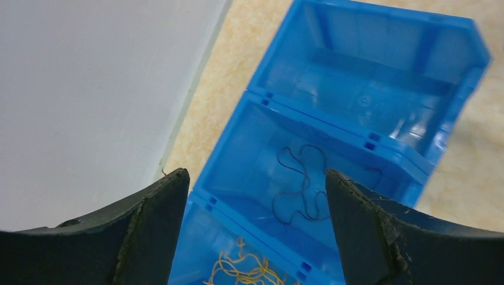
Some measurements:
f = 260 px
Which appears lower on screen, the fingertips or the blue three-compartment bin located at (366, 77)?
The fingertips
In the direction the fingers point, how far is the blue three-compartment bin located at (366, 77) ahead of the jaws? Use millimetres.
249 mm
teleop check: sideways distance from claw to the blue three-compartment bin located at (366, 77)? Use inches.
Right 6.7 in
